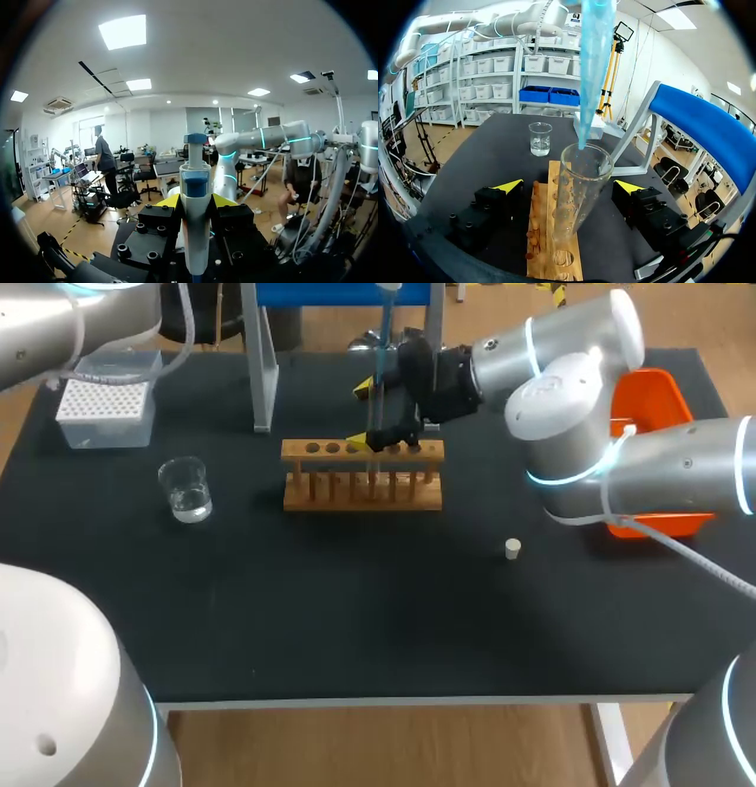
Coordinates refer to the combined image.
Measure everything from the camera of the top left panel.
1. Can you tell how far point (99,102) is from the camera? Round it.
The camera sees point (99,102) at a depth of 286 cm.
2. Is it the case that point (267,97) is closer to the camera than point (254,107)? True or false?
True
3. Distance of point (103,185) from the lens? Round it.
As far as I can tell, point (103,185) is 222 cm from the camera.
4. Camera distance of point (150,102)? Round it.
Looking through the camera, point (150,102) is about 394 cm away.
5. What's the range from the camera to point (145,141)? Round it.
Point (145,141) has a depth from the camera of 479 cm.
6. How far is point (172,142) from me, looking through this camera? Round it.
Seen from the camera, point (172,142) lies at a depth of 520 cm.
